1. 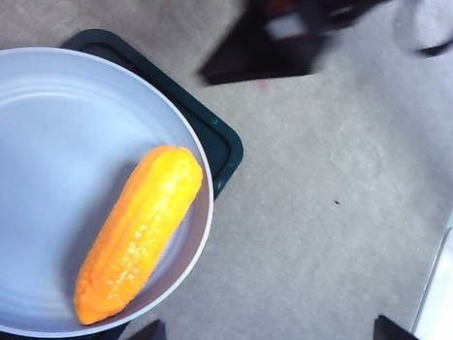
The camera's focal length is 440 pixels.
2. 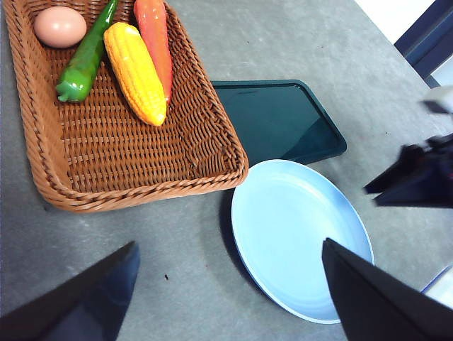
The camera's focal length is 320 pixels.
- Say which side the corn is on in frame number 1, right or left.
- left
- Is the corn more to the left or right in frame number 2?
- left
